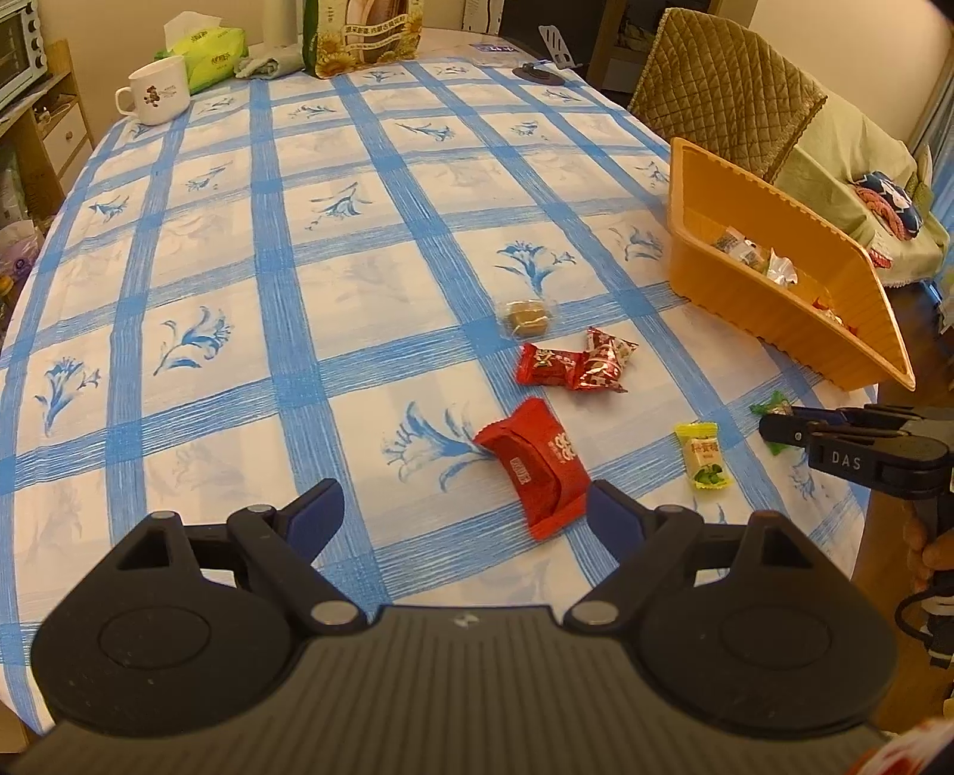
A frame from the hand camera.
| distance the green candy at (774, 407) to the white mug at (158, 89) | 74.8 cm. |
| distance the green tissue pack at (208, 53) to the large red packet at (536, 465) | 73.9 cm. |
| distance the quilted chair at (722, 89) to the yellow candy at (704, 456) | 92.2 cm. |
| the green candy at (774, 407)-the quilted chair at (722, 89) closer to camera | The green candy. |
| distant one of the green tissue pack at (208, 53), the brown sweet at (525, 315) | The green tissue pack. |
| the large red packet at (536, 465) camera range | 20.6 cm. |
